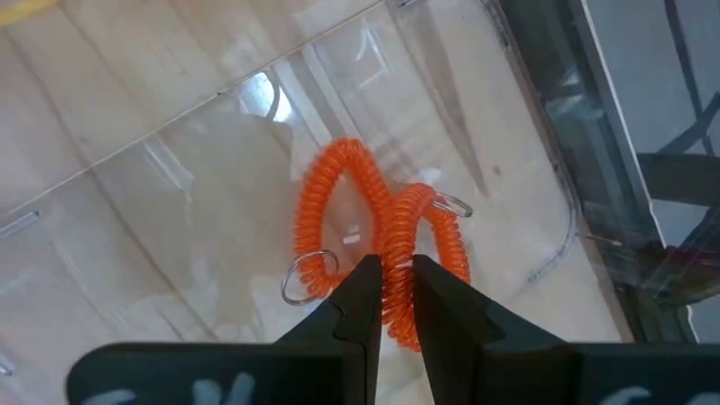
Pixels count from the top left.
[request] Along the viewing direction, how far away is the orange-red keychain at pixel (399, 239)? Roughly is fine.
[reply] ~0.11 metres.
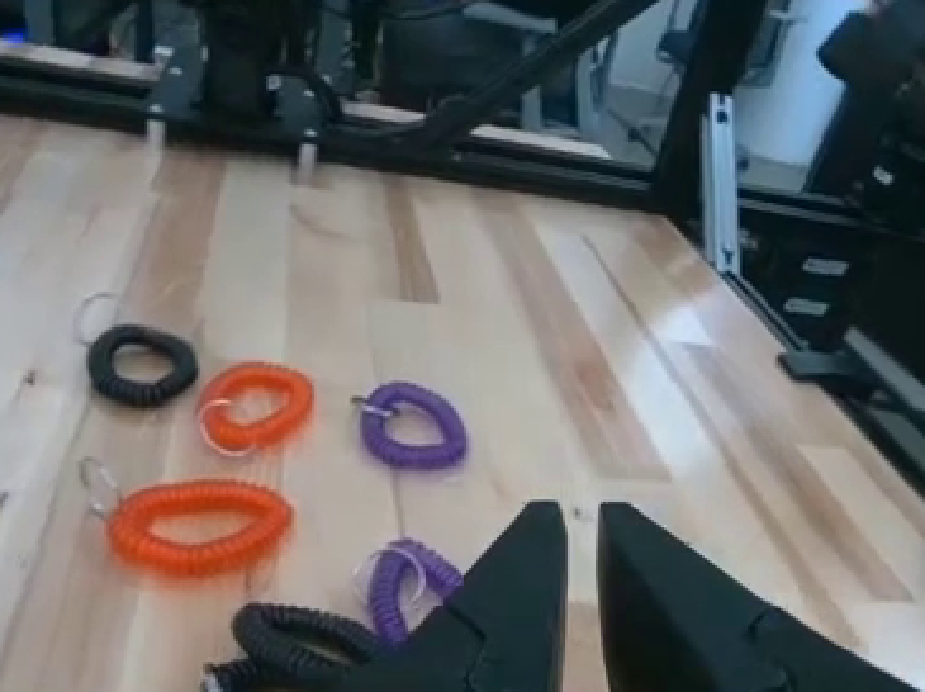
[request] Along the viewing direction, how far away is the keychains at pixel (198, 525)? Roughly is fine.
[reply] ~0.29 metres.
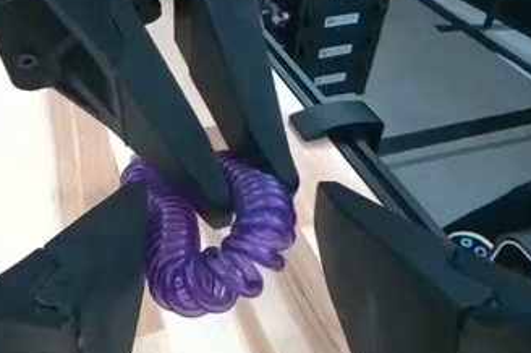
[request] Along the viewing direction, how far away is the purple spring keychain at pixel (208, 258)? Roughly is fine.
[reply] ~0.09 metres.
